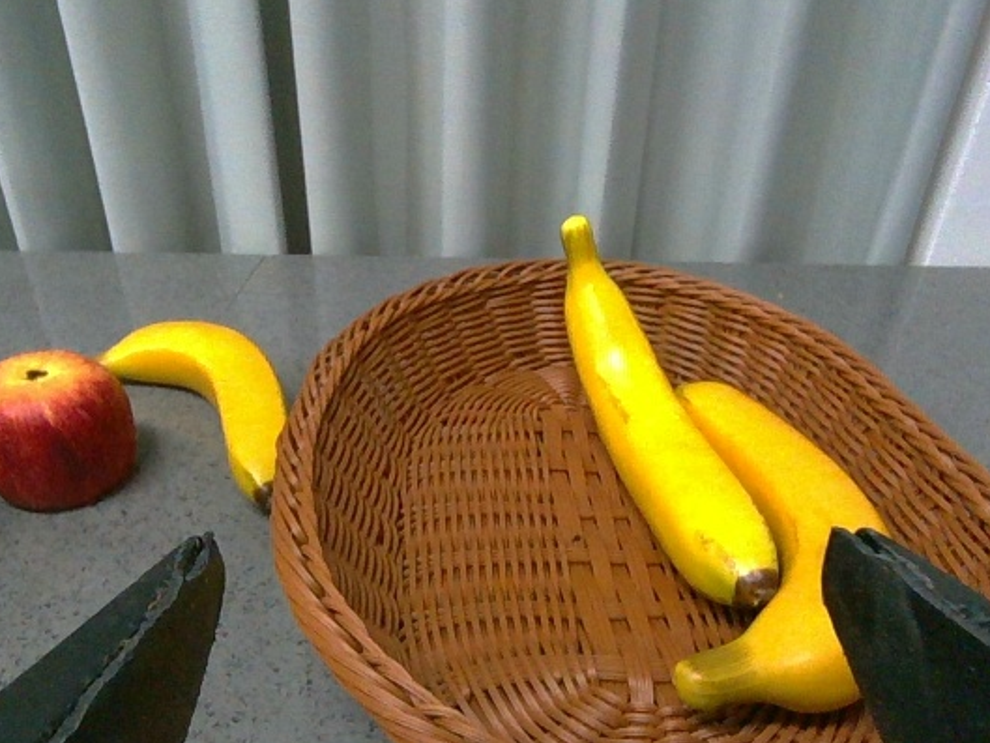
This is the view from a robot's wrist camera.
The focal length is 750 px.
Which side of the red apple, left or right from the camera's view, can a gripper come in from sideways with no risk of bumping the curved banana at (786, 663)? left
Suppose the red apple stays put and the curved banana is blown away from it. Would the curved banana drift to the right in the photo? yes
If a waterline drawn on the image rose steadily from its bottom edge, which of the red apple or the curved banana would it reach first? the curved banana
